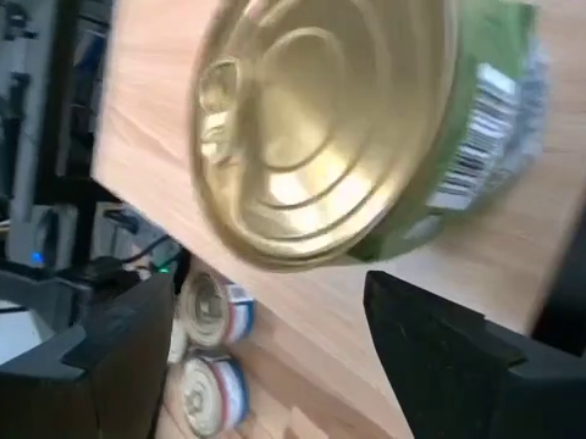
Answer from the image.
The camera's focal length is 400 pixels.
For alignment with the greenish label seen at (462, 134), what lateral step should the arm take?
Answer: 1.5 inches right.
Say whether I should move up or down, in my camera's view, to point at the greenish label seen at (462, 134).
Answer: Up.
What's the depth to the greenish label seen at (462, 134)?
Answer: About 3.4 inches.
